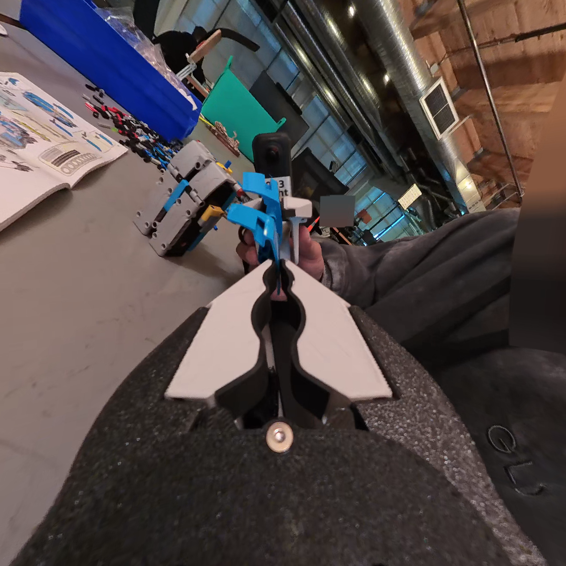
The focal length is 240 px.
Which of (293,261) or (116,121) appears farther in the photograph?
(116,121)

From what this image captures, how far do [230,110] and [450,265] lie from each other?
145.2 cm

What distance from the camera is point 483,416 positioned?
23.4cm

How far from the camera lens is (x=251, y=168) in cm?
129.9

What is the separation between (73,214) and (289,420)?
27.4 centimetres

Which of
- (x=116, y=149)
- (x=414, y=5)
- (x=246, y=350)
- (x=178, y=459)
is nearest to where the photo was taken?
(x=178, y=459)

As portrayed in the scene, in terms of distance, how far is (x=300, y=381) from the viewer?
0.236ft

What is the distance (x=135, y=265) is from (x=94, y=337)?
88 millimetres

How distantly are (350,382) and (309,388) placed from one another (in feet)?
0.040

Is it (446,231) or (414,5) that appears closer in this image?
(446,231)

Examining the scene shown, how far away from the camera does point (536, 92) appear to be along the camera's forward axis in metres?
2.700

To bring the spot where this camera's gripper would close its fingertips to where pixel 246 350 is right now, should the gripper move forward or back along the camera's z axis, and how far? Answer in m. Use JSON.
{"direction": "back", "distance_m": 0.076}

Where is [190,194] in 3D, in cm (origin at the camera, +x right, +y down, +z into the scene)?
(-9.3, -8.9, 23.9)

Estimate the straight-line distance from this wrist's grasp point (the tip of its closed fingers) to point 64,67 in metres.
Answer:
0.592

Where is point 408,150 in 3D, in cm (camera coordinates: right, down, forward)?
(264.5, -278.1, 499.5)

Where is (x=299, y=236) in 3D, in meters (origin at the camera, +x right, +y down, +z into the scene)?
(0.017, -0.049, 0.250)

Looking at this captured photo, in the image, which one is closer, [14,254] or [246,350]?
[246,350]

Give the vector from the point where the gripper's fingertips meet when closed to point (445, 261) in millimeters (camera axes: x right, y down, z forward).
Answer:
(244, -17, 204)

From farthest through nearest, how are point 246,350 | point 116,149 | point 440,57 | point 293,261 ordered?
point 440,57, point 116,149, point 293,261, point 246,350

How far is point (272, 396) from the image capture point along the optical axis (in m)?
0.238

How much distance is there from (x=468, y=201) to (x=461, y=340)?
5245 mm

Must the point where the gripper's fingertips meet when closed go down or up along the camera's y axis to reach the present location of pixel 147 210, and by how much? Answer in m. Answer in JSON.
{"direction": "up", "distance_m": 0.063}

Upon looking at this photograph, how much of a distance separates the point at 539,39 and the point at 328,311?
4270 millimetres

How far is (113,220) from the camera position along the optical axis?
24.8cm

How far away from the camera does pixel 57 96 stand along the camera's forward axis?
0.335m

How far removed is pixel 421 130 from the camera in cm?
368.6

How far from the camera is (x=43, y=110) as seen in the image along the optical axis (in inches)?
11.13
